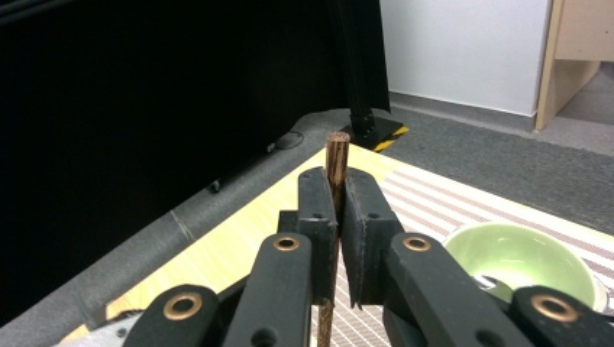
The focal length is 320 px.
viewer distance to the spot at (255, 162): 1.8 metres
depth of the spot at (362, 333): 0.3 metres
far object the spot at (118, 259) vs the spot at (555, 74): The spot at (118, 259)
distance from camera to the spot at (524, 265): 0.3 metres
the spot at (249, 106) z-depth: 1.6 metres
